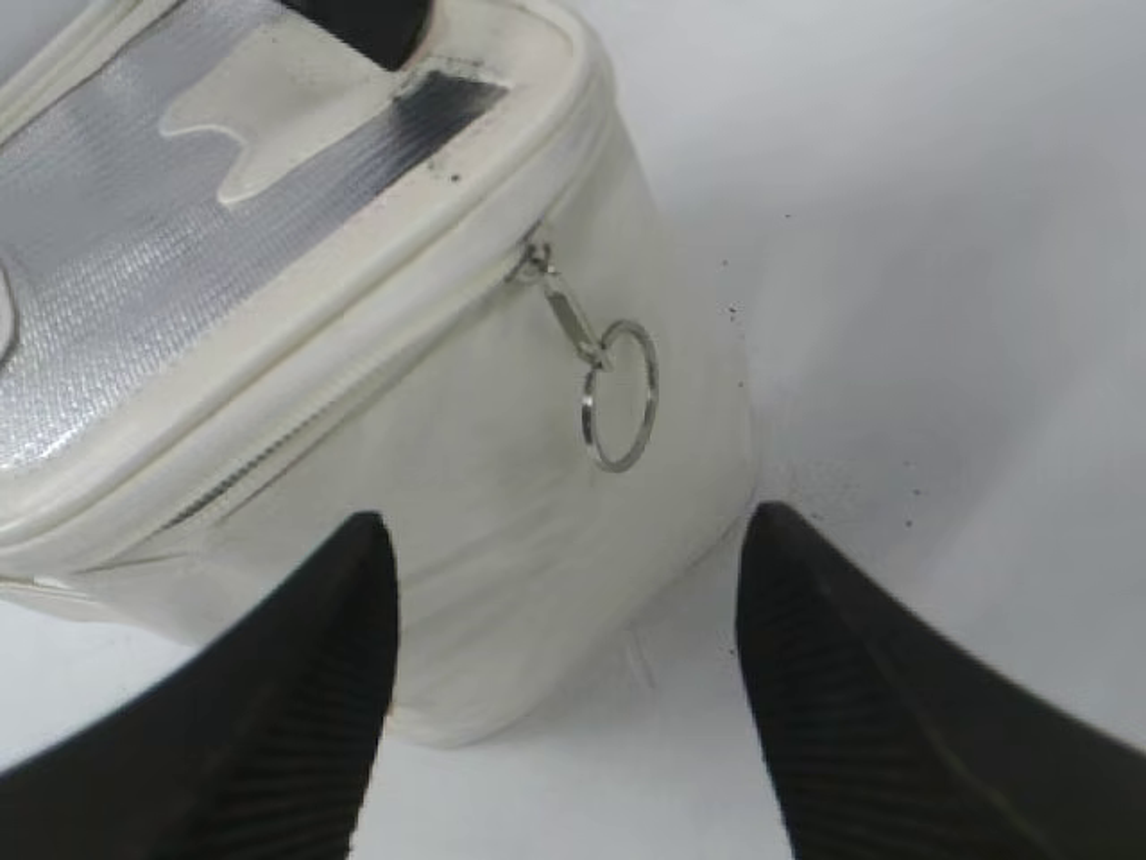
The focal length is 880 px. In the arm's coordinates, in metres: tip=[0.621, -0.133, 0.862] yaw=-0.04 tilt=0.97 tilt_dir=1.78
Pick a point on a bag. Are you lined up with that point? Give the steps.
Bag: pixel (319, 285)
Spot straight below the gripper: (724, 715)
Offset right in the picture ~ -0.030 m
Offset up in the picture ~ 0.042 m
Picture right, in the arm's axes = (cos(yaw), sin(yaw)) = (cos(-0.04), sin(-0.04)) = (0.999, -0.040)
Picture up, in the arm's axes = (-sin(yaw), cos(yaw)) = (0.040, 0.999)
Move = offset right * picture right + offset up * picture up = -0.030 * (0.999, -0.040) + 0.042 * (0.040, 0.999) = (-0.028, 0.043) m
Goal = tip + move = (0.621, -0.133) + (-0.028, 0.043) = (0.593, -0.090) m
Length of the move = sqrt((-0.028)**2 + 0.043**2) = 0.051 m
Lined up (within 0.02 m)? 0.051 >= 0.02, so no
